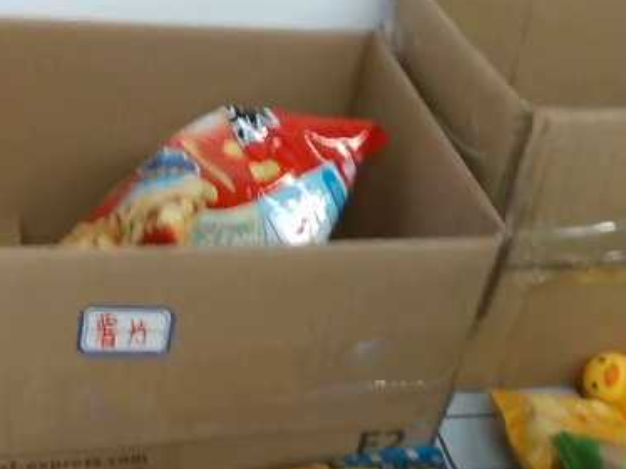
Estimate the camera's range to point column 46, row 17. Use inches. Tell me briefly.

Maybe 22.9in.

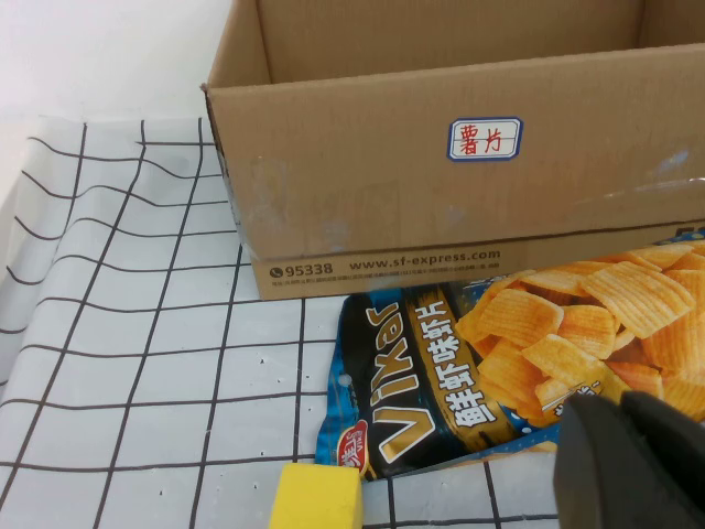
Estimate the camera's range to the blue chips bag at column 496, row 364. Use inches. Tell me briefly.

Maybe 12.7in.

